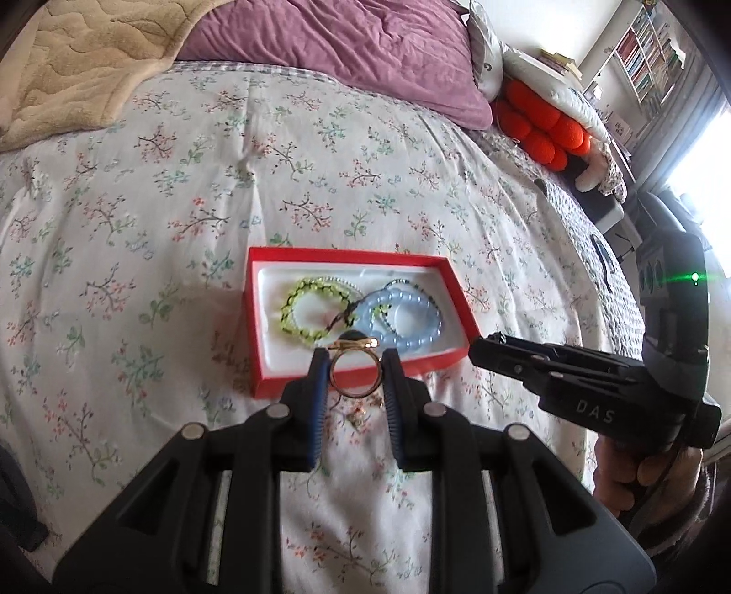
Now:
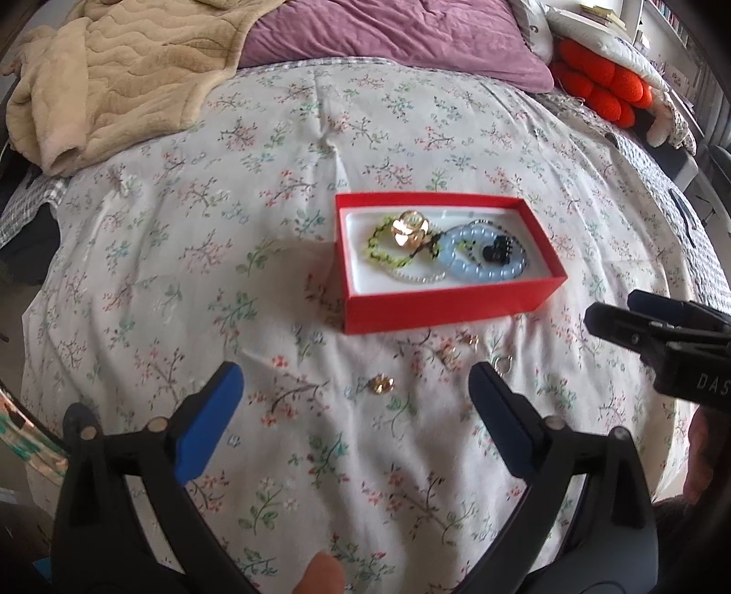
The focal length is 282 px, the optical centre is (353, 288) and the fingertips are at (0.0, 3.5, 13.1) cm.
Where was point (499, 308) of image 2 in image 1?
[411, 372]
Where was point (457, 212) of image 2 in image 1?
[376, 271]
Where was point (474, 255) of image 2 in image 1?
[389, 321]
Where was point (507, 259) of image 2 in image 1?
[424, 325]
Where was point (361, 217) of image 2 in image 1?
[274, 273]
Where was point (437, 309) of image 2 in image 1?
[348, 375]
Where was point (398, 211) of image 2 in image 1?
[315, 269]
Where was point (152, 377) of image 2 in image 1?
[64, 434]
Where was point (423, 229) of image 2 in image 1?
[340, 293]
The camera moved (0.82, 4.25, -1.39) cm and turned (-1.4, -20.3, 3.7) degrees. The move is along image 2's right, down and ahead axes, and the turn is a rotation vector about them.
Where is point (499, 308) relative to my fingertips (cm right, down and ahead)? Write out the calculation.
Match in image 1: (411, 372)
Lens distortion: large, but it mostly cancels out here
Corrected for the turn = (411, 372) rotated by (1.4, 20.3, -3.7) degrees = (534, 369)
Disparity in y = 369 - 308 = 61 px
Pixels from centre = 369 - 288 = 81 px
Depth = (focal length · move down - pixels from centre · move ahead) / disparity = (282 · 4.25 - 81 · (-1.39)) / 61 = (1198.5 - (-112.59)) / 61 = 1311.09 / 61 = 21.5 cm
Right of the camera ≈ 12.3 cm
Down from the camera ≈ 1.7 cm
From the fingertips = (right, down, depth) - fingertips = (12.3, 1.7, 21.5) - (0.0, 3.5, 13.1) = (12.3, -1.8, 8.4) cm
Between the fingers? no
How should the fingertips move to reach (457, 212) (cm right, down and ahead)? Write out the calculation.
Match in image 1: (376, 271)
Lens distortion: too large to triangulate
Estimated depth ≈ 22.8 cm
Right of the camera ≈ 9.0 cm
Down from the camera ≈ -6.6 cm
From the fingertips = (right, down, depth) - fingertips = (9.0, -6.6, 22.8) - (0.0, 3.5, 13.1) = (9.0, -10.1, 9.7) cm
Between the fingers? no
